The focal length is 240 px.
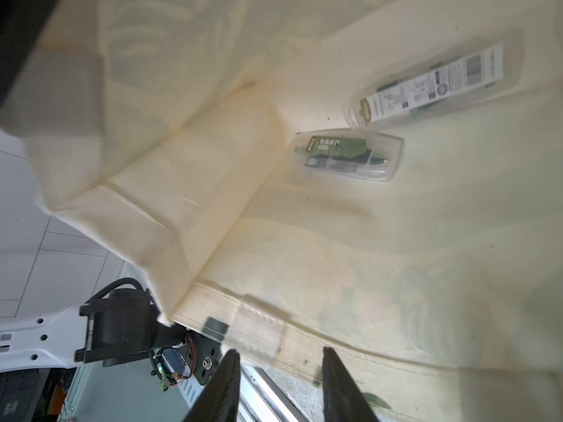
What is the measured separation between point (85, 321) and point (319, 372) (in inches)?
11.50

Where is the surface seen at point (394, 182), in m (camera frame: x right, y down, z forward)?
(0.107, -0.024, 0.227)

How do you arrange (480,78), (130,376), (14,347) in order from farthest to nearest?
(130,376) → (14,347) → (480,78)

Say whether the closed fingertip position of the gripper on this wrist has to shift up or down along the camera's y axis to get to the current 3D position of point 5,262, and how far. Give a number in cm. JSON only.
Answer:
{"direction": "down", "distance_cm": 4.3}

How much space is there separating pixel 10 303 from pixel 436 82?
0.825 metres

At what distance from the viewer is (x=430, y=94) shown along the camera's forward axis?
0.726 ft

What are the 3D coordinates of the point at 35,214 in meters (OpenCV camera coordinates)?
(-0.510, 0.007, 0.480)

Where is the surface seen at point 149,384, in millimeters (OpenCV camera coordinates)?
(-251, 308, 429)

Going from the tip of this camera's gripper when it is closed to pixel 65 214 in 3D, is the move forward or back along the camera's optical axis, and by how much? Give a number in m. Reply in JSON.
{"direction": "forward", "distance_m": 0.024}

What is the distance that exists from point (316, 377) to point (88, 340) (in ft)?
0.941

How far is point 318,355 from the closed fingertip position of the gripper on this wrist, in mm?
77

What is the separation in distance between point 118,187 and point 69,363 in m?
0.251

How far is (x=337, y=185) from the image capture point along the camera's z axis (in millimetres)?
252

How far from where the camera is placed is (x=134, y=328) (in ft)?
1.000

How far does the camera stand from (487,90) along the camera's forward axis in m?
0.200

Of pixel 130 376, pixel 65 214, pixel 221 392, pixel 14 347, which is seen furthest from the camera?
pixel 130 376

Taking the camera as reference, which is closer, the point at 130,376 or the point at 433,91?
the point at 433,91

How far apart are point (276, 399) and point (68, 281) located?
1.883ft

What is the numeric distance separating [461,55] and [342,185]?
0.437 feet

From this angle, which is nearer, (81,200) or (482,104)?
(81,200)

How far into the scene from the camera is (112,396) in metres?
0.494

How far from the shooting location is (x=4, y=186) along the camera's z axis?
0.439m

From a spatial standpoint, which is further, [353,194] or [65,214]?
[353,194]

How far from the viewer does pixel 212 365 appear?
348 millimetres

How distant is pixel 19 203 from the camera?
0.461 metres

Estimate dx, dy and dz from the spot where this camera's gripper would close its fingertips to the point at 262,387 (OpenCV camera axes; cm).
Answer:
(-2.5, 16.5, 21.3)

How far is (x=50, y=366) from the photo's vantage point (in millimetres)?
254
